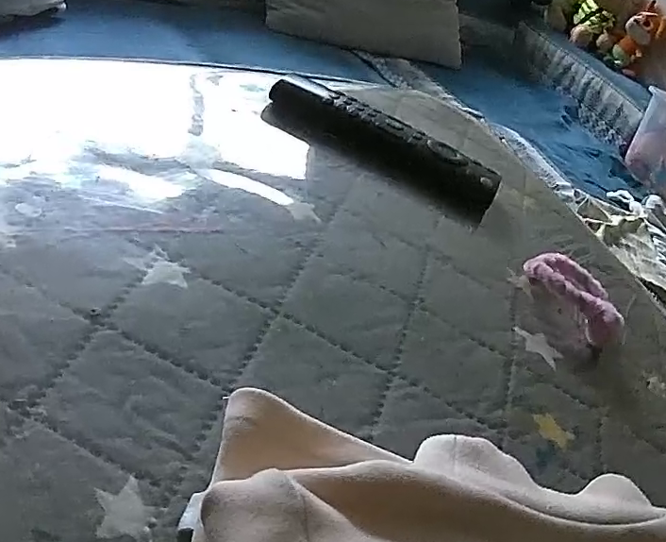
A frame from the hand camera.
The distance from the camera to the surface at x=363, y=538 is 8 in.
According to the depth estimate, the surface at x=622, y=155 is 71 in from the camera.
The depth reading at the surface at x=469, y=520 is 8 in.
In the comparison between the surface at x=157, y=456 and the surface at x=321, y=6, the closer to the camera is the surface at x=157, y=456.
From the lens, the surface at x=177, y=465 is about 8 in away.
